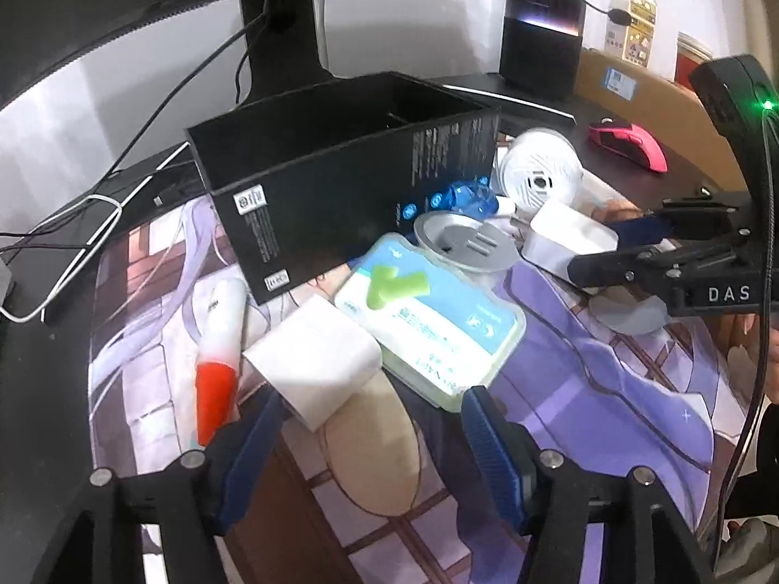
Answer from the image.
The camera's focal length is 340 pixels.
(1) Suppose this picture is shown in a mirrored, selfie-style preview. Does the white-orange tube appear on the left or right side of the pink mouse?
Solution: Right
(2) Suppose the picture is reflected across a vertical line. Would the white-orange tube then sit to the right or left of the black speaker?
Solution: Right
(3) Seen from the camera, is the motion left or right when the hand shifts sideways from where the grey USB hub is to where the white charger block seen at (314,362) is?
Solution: Left
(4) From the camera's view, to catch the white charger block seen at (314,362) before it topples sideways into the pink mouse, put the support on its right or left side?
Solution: Right
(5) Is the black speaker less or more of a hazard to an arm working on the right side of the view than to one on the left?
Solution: More
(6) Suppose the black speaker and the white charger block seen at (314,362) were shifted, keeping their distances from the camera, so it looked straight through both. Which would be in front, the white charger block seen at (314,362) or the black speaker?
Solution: The white charger block
